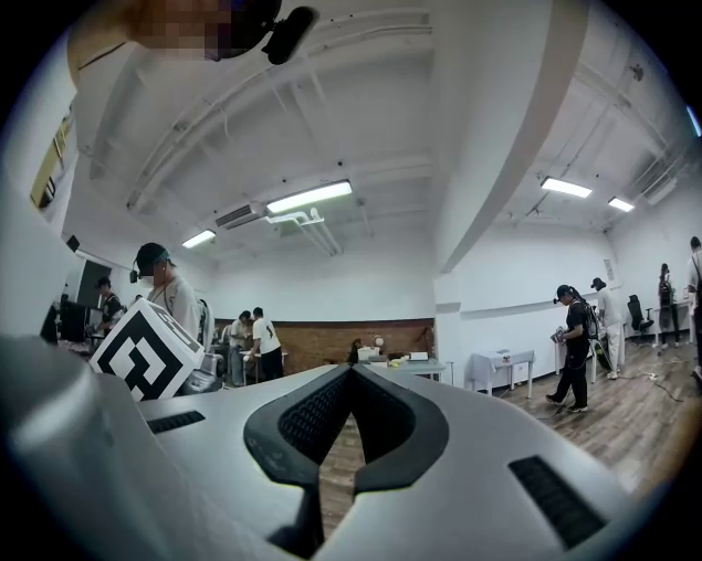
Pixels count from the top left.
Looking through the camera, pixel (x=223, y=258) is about 3.68 metres away.
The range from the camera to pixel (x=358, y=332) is 2.83 metres.
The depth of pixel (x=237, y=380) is 2.51 metres.
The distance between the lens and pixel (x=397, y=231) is 2.99 metres.
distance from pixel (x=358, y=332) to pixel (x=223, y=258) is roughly 3.80 metres
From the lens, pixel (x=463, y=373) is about 2.09 metres away.
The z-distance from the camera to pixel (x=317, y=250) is 3.26 metres.
